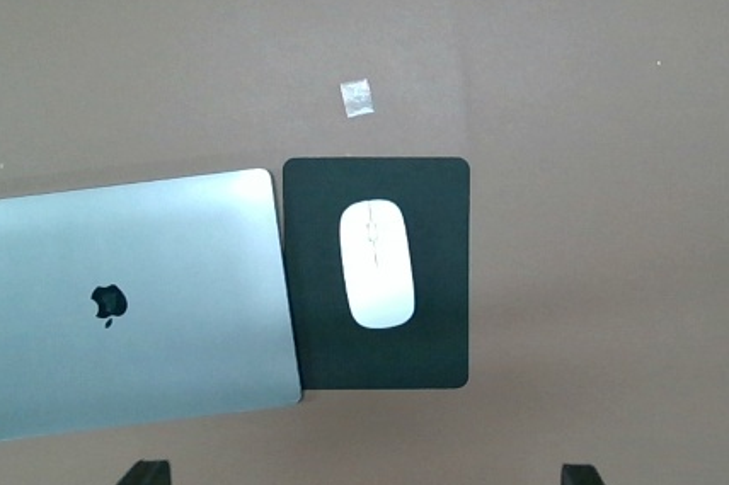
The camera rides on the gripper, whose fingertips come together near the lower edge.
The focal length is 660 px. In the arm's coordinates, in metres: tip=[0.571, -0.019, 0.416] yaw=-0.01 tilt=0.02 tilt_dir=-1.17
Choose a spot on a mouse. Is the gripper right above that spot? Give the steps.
Mouse: at (378, 264)
Spot straight below the gripper: (393, 252)
Gap right in the picture ≈ -0.012 m
Gap up in the picture ≈ -0.010 m
Picture right, in the arm's axes = (cos(yaw), sin(yaw)) = (cos(-0.01), sin(-0.01)) = (1.000, -0.010)
Picture up, in the arm's axes = (-sin(yaw), cos(yaw)) = (0.010, 1.000)
Move = gap right · picture right + gap up · picture up = -0.012 · (1.000, -0.010) + (-0.010) · (0.010, 1.000) = (-0.012, -0.010) m
Target = tip + move = (0.571, -0.019) + (-0.012, -0.010) = (0.559, -0.029) m
Distance to move = √((-0.012)² + (-0.010)²) = 0.016 m
Lined up (within 0.02 m)? 0.016 < 0.02, so yes
